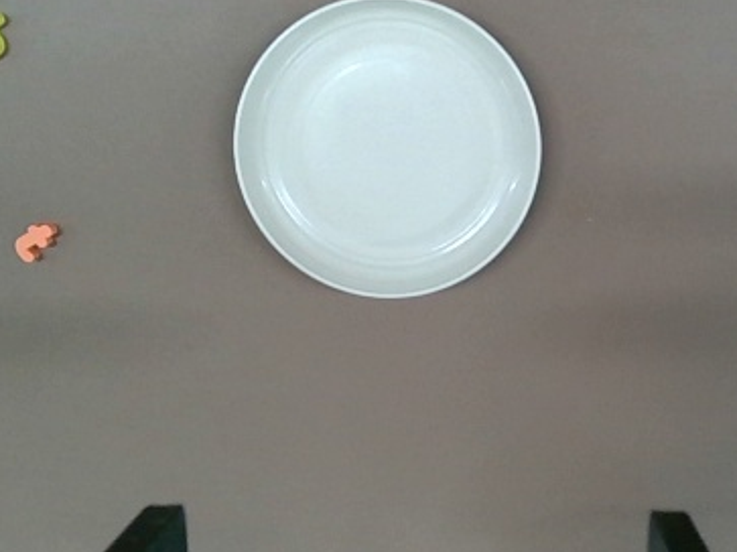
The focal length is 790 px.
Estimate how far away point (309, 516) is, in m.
0.60
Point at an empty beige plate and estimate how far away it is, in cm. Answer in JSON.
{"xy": [388, 143], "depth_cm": 52.8}
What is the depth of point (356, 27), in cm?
50.1
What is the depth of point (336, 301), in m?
0.56
